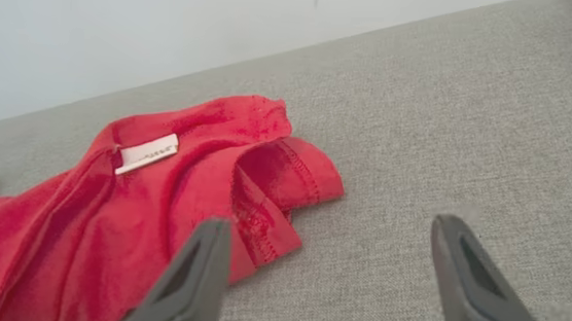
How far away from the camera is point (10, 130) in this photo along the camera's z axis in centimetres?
48.4

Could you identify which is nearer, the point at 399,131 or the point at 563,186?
the point at 563,186

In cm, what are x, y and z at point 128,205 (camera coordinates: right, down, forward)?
(-6.2, 1.8, 20.9)

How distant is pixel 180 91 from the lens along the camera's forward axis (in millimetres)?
437

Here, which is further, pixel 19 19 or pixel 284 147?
pixel 19 19

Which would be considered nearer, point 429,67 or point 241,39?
point 429,67

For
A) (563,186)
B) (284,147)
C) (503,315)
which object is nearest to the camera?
(503,315)

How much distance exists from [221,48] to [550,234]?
1.738 feet

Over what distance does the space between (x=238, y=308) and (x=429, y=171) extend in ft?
0.342

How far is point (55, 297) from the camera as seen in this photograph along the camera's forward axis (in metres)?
0.203

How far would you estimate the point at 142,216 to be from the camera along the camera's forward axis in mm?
203

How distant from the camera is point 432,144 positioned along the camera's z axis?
0.797ft

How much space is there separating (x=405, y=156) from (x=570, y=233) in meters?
0.087

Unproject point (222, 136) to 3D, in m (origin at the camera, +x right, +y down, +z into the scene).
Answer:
(-0.028, -0.011, 0.237)

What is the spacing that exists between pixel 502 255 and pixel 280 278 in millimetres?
88

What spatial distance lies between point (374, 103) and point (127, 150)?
0.455 ft

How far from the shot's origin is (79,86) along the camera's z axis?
71.3cm

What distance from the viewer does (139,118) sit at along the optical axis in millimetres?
250

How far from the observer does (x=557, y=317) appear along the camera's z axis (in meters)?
0.151

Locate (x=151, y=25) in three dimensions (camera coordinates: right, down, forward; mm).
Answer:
(-158, -161, 652)

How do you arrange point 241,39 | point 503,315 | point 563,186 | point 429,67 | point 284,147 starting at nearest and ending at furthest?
point 503,315 → point 563,186 → point 284,147 → point 429,67 → point 241,39

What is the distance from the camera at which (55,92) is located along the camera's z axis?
0.723 meters

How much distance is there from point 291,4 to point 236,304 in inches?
18.57
